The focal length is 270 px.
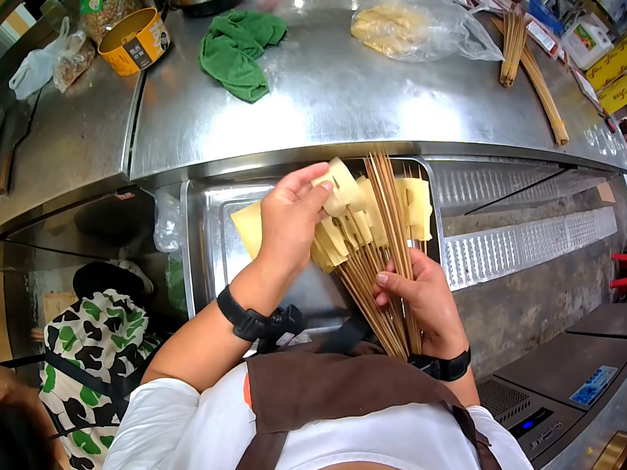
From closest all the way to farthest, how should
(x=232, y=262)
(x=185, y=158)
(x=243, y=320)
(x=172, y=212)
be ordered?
(x=243, y=320)
(x=185, y=158)
(x=172, y=212)
(x=232, y=262)

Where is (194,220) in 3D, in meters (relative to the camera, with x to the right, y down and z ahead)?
(-0.172, -0.022, 0.363)

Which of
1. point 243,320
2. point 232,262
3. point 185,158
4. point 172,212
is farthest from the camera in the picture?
point 232,262

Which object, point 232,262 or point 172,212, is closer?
point 172,212

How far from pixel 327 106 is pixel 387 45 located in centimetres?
16.7

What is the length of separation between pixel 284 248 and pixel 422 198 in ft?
0.734

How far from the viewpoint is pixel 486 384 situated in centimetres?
81.4

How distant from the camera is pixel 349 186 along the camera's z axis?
31.1 centimetres

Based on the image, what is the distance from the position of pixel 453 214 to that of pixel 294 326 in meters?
1.136

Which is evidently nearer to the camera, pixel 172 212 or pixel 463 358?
pixel 463 358

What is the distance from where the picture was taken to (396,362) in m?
0.244

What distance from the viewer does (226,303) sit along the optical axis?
264mm

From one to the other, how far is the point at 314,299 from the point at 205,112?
0.315m

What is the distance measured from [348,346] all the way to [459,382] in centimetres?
16.9

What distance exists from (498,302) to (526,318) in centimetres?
28.9

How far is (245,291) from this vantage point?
264mm

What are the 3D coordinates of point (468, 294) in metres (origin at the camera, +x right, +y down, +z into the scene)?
(0.740, 0.271, 1.105)

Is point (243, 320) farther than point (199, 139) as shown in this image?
No

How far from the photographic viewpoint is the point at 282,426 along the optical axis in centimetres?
15.2

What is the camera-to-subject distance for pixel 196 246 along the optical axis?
0.360 m

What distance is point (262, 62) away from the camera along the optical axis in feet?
1.134

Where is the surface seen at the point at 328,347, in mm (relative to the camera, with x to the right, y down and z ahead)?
(19, 135, 305)

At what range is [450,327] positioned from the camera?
0.907 feet
